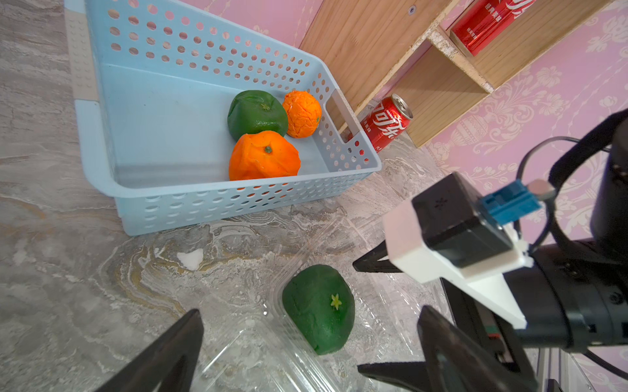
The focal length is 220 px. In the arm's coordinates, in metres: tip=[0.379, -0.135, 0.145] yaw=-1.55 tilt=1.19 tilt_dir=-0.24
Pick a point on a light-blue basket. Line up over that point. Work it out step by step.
Light-blue basket: at (164, 63)
Going straight down, the gripper lands at: (225, 343)
Error right in the image ≈ -0.138 m
Error up in the image ≈ 0.258 m
Image right, in the arm's axes = (cos(yaw), sin(yaw)) = (cos(-1.55), sin(-1.55)) = (0.021, -1.000)
Image up, in the arm's axes = (-sin(yaw), cos(yaw)) = (1.000, 0.021)
Move = error right × image right + error up × image up = -0.138 × (0.021, -1.000) + 0.258 × (1.000, 0.021) = (0.255, 0.143) m
Goal = tip + move = (0.379, -0.135) + (0.255, 0.143) = (0.634, 0.008) m
Distance to move = √(0.255² + 0.143²) = 0.292 m
Lined up before moving (within 0.02 m)? 0.292 ≥ 0.02, so no
